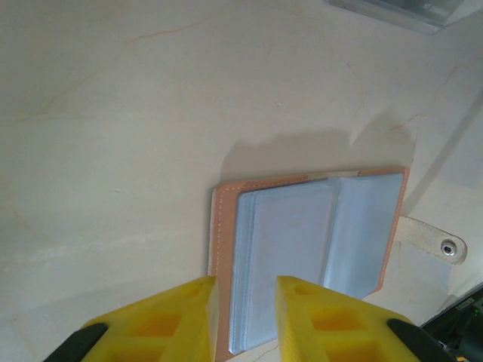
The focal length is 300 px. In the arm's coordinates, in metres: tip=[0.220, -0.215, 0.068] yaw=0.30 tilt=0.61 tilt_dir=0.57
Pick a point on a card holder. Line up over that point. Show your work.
Card holder: at (317, 241)
Going straight down, the gripper lands at: (182, 230)
Gap right in the picture: about 0.078 m
Gap up in the picture: about -0.026 m
Picture right, in the arm's axes = (cos(yaw), sin(yaw)) = (cos(0.30), sin(0.30)) = (0.955, 0.296)
Picture up, in the arm's axes = (-sin(yaw), cos(yaw)) = (-0.296, 0.955)
Move = gap right * picture right + gap up * picture up = 0.078 * (0.955, 0.296) + (-0.026) * (-0.296, 0.955) = (0.082, -0.002) m
Goal = tip + move = (0.220, -0.215) + (0.082, -0.002) = (0.302, -0.217) m
Length of the move = sqrt(0.082^2 + (-0.002)^2) = 0.082 m
Already lined up (within 0.02 m)? 0.082 >= 0.02, so no
